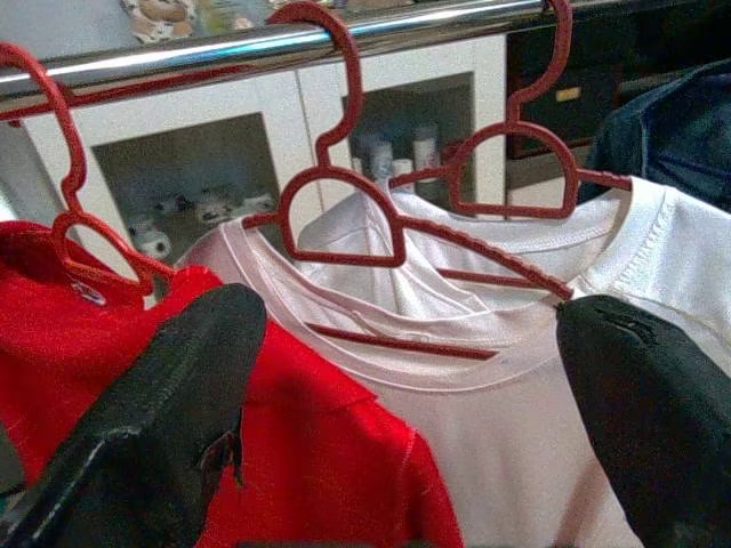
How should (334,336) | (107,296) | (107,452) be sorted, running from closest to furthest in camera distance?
1. (107,452)
2. (107,296)
3. (334,336)

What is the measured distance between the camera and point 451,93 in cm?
86.1

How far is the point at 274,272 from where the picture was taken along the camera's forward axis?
0.30 m

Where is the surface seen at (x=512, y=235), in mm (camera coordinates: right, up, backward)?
(95, 25, -310)

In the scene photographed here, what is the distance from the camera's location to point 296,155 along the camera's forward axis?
0.75m

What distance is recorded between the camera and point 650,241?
26.6cm

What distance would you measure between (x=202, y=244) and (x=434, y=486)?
216 millimetres

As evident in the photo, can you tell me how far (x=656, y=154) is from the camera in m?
0.46

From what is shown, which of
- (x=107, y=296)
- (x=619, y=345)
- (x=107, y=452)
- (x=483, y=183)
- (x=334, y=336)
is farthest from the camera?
(x=483, y=183)

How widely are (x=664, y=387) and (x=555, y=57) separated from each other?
234mm

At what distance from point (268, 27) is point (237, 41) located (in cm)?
1.6

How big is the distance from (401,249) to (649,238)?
14.2cm

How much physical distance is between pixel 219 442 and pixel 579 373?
6.9 centimetres

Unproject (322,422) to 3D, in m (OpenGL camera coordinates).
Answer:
(-0.018, -0.057, -0.176)

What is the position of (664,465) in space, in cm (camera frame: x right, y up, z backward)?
(4.3, -2.8, -6.8)

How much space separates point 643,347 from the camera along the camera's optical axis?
72 millimetres

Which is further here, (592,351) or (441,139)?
(441,139)

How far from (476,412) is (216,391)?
0.23 meters

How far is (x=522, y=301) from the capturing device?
312 mm

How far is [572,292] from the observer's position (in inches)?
9.22

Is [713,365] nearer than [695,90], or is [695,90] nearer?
[713,365]

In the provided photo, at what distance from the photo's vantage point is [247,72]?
22.1 cm

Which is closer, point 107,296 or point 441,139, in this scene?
point 107,296
